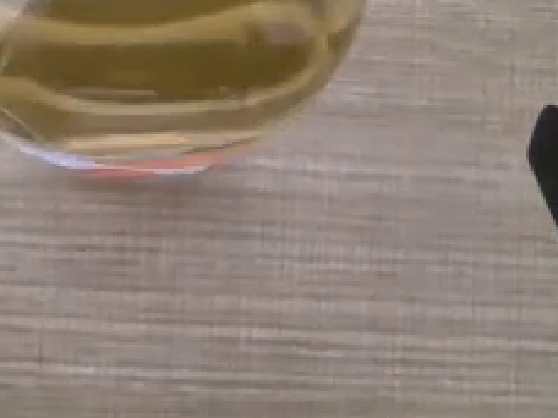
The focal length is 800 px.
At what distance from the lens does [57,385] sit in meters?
0.219

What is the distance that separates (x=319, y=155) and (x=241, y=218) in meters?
0.029

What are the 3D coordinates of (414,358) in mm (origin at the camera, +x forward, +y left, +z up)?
(242, -38, -43)

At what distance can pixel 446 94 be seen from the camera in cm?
24.3

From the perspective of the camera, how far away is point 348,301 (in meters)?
0.237

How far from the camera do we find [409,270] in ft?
0.790

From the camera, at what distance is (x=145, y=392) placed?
0.224 metres

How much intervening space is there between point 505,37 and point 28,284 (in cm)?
15.6

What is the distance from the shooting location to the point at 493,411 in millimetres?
247

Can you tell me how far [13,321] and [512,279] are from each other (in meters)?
0.145

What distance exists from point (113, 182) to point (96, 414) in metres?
0.066

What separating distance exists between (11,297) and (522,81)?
0.528 feet

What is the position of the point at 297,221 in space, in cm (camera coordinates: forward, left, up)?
(23.4, -0.4, -0.3)

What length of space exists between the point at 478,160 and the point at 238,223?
2.87 inches

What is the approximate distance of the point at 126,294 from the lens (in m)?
0.223

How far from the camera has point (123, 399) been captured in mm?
223

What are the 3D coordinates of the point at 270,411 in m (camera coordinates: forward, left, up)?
(0.233, 0.003, -0.058)

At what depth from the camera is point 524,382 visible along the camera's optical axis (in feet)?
0.816
